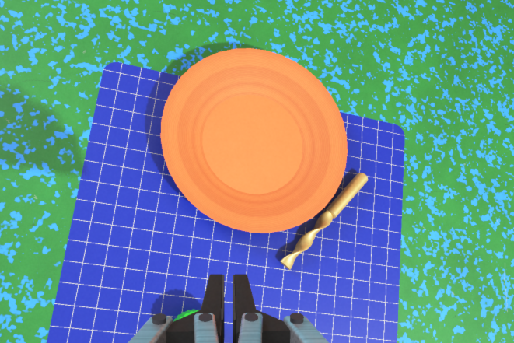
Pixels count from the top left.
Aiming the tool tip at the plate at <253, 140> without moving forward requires 0.021 metres right and 0.047 metres up.
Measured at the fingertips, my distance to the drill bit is 0.179 metres.
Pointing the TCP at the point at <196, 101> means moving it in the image up.
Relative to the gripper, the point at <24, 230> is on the left.
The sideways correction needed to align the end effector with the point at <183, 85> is 0.034 metres left.
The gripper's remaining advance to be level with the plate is 0.180 metres.
